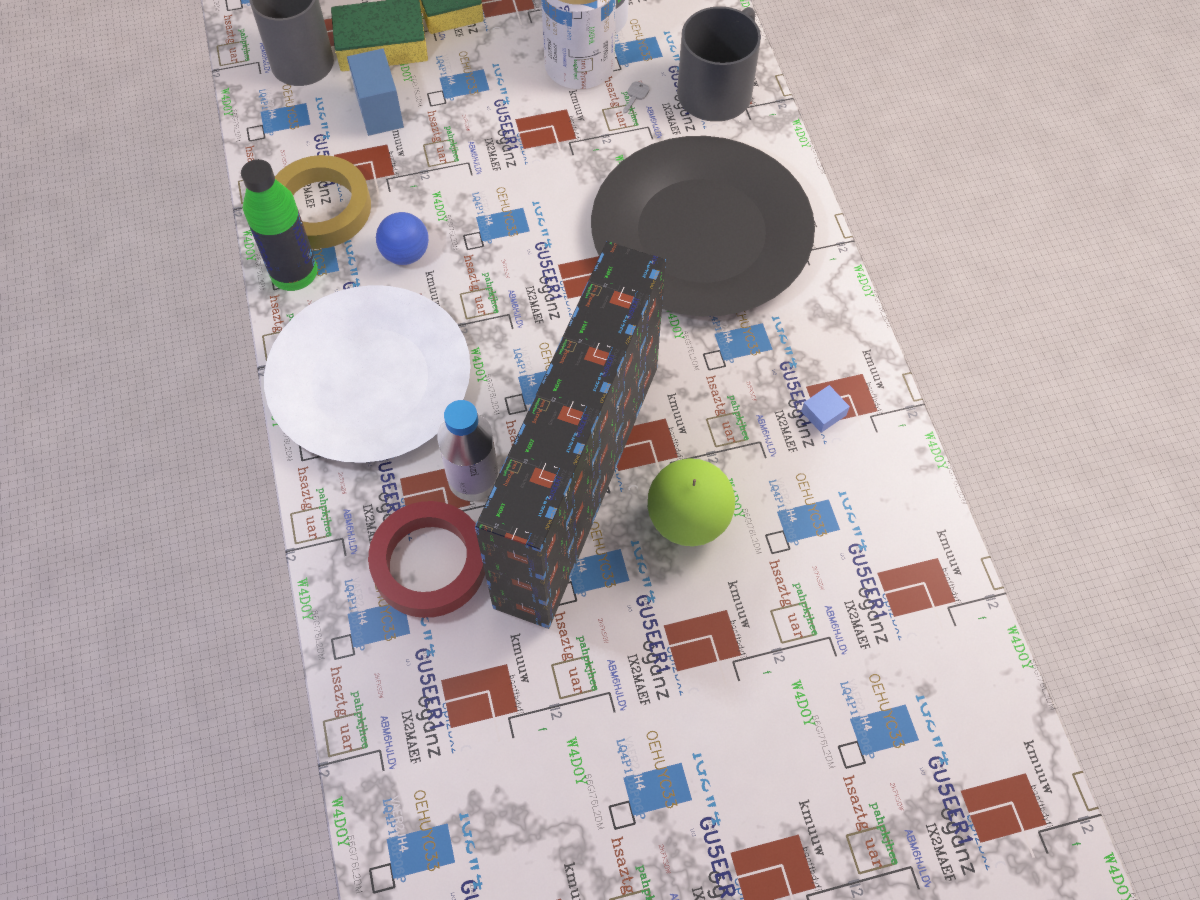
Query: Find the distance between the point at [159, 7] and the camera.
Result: 2.44 m
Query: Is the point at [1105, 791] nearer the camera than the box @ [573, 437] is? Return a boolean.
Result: false
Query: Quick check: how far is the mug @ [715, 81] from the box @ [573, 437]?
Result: 0.55 m
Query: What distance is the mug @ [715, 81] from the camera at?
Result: 1.39 m
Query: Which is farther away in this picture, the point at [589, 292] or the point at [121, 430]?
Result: the point at [121, 430]
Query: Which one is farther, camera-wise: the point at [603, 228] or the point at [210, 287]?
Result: the point at [210, 287]
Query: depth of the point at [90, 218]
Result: 2.21 m
